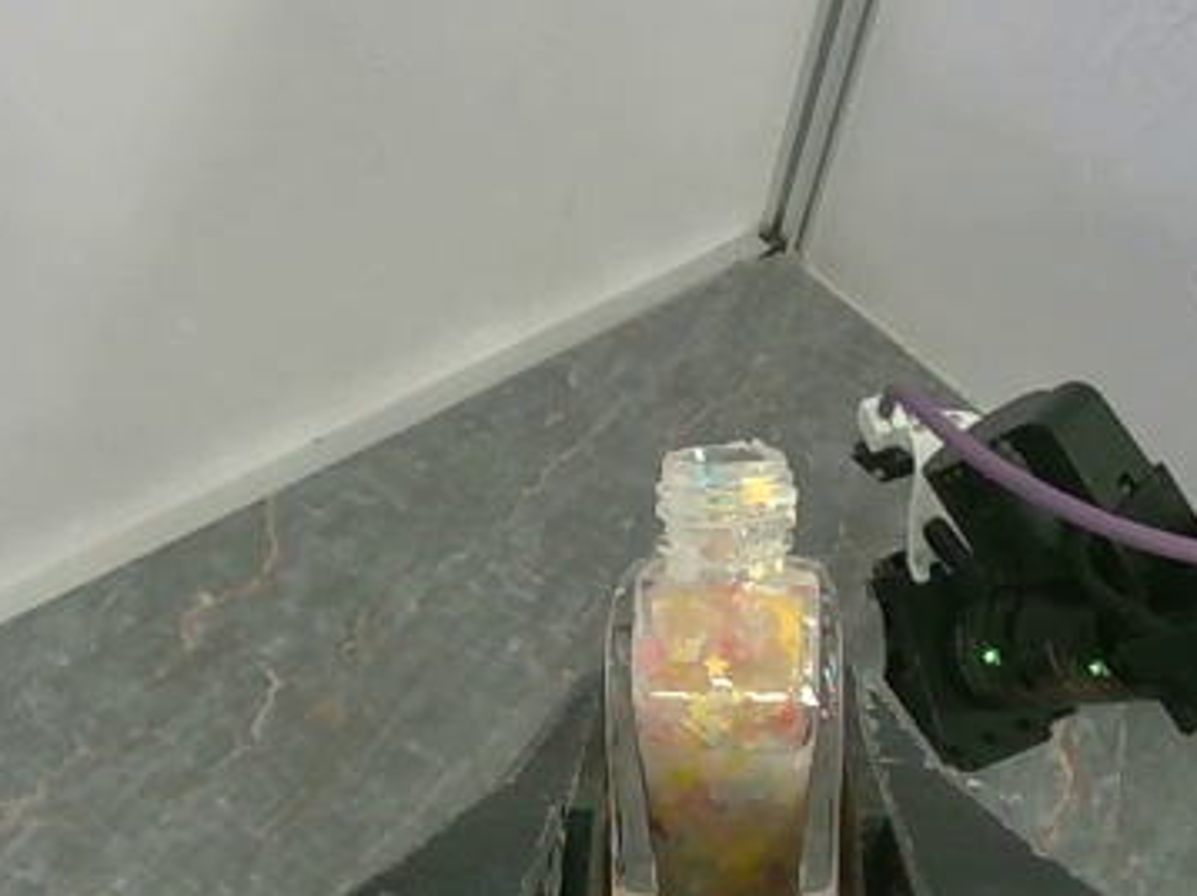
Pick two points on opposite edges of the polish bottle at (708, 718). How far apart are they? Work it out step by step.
Physical size ~ 2.0 cm
Endpoints: (606, 718), (840, 718)
Apparent size = 840 - 606 = 234 px
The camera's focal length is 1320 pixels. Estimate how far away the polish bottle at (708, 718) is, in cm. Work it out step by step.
Depth = focal length * physical size / apparent size = 1320 * 2.0 / 234 = 11.3 cm
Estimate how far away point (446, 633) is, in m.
0.70
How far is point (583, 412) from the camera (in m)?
0.82
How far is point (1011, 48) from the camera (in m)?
0.81
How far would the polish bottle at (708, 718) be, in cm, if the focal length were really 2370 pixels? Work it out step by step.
Depth = focal length * physical size / apparent size = 2370 * 2.0 / 234 = 20.3 cm
